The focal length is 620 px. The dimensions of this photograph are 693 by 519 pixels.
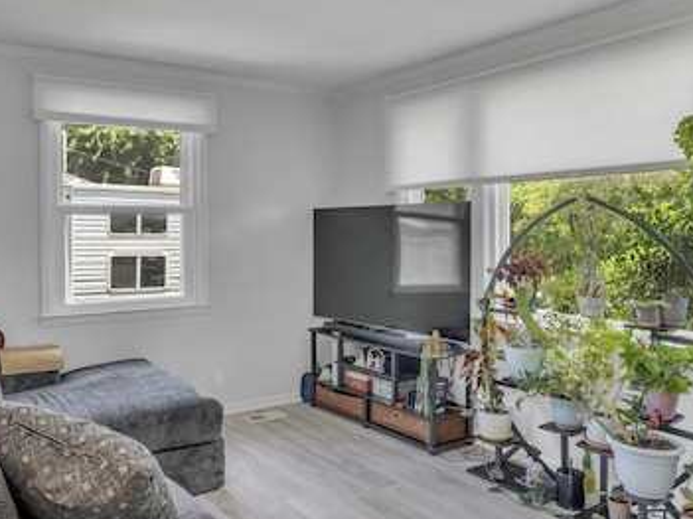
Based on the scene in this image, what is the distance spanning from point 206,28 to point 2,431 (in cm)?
253

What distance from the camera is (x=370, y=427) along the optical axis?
421 cm

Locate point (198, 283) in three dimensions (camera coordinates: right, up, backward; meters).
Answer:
(-1.06, -0.17, -4.29)

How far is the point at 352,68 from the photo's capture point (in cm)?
424

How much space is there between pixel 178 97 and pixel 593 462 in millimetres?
3279

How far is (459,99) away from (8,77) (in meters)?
2.79

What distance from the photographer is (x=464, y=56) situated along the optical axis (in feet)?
12.9

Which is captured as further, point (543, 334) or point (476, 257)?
point (476, 257)

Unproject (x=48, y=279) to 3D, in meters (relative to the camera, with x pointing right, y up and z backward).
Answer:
(-1.86, -0.12, -3.62)

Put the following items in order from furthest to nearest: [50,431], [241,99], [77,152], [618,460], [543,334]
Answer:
[241,99] > [77,152] > [543,334] > [618,460] > [50,431]

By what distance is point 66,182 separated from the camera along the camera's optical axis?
3.73 meters

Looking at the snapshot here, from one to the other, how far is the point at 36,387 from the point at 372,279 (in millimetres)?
2236

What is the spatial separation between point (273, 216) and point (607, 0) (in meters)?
2.54

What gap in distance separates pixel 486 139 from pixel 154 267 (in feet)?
7.58

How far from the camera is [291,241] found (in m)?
4.80

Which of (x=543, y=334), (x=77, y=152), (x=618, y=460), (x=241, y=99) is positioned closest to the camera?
(x=618, y=460)

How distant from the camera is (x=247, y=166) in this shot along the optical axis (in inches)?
177

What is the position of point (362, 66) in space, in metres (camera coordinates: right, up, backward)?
(0.09, 1.31, -4.19)

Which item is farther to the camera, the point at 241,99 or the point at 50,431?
the point at 241,99

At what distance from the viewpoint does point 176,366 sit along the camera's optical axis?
421 cm

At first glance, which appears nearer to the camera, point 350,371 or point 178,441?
point 178,441

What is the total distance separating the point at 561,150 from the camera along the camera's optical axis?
3488 millimetres

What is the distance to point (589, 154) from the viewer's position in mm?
3367
